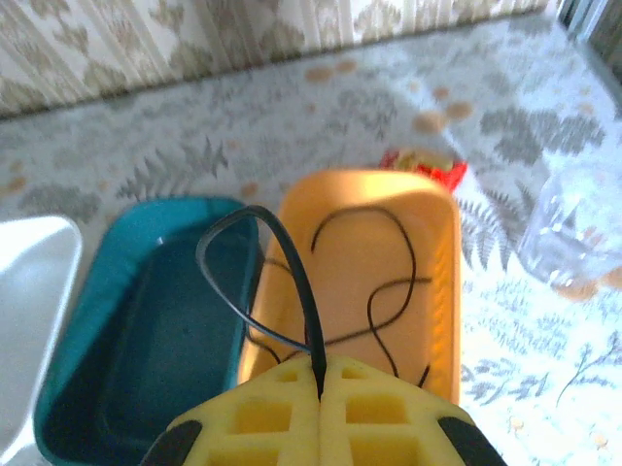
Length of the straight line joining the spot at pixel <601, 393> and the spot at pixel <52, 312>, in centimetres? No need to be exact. About 54 centimetres, straight-line.
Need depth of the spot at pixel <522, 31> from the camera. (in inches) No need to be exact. That's 20 inches.
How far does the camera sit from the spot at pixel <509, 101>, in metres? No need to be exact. Approximately 0.46 metres.
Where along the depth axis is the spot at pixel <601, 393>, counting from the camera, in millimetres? That's 303 millimetres.
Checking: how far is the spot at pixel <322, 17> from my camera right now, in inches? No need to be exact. I'd estimate 21 inches.
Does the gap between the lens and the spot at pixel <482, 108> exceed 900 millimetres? Nope
